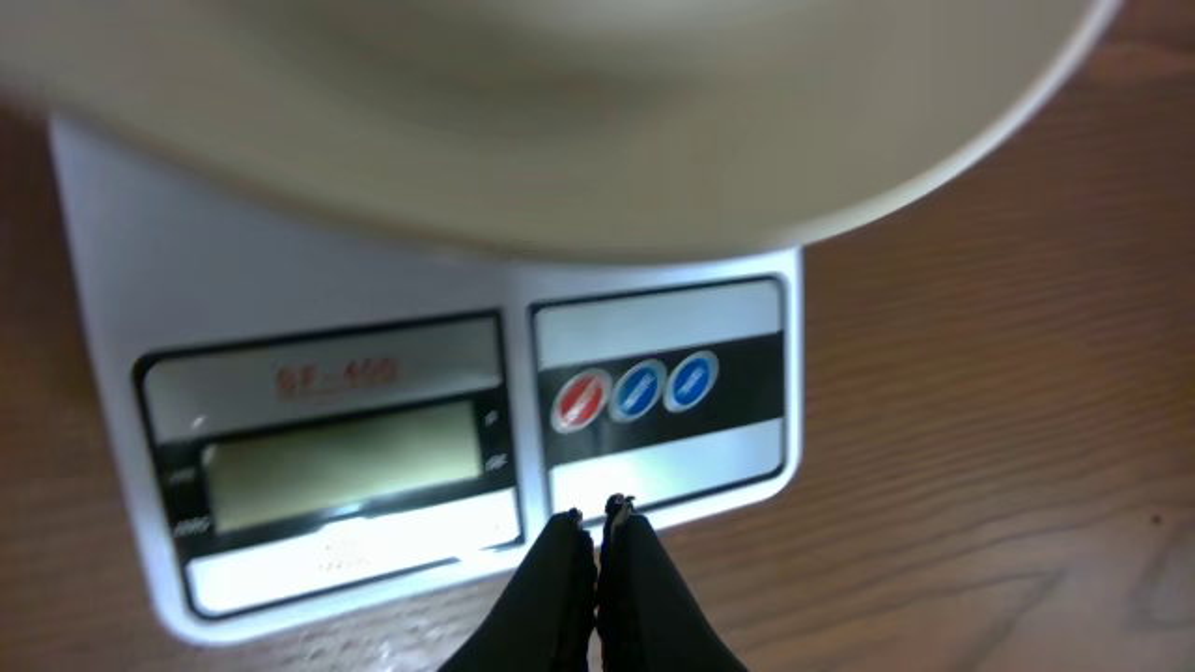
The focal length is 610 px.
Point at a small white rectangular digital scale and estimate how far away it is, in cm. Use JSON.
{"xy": [379, 398], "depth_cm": 12.4}
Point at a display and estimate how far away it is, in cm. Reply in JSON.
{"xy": [312, 469], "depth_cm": 12.1}
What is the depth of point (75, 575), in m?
0.123
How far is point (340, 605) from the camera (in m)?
0.128
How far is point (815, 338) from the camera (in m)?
0.186
